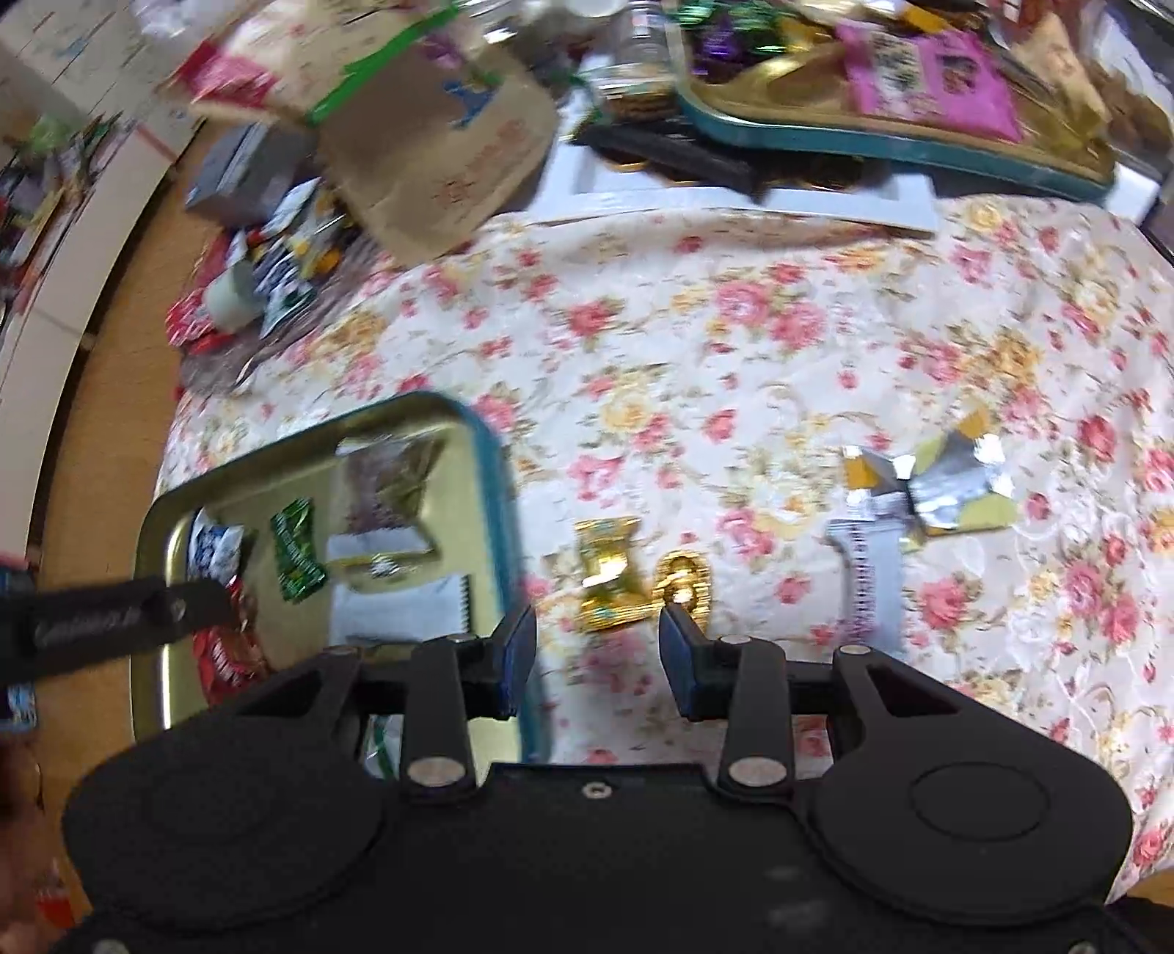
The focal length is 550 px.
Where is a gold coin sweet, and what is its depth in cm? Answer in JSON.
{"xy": [687, 580], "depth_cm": 22.1}
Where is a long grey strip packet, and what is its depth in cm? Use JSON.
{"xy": [866, 580], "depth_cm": 19.9}
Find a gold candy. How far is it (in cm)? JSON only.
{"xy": [610, 580], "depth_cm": 23.1}
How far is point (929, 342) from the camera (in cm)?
23.0
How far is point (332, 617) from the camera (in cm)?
25.6
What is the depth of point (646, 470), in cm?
25.3
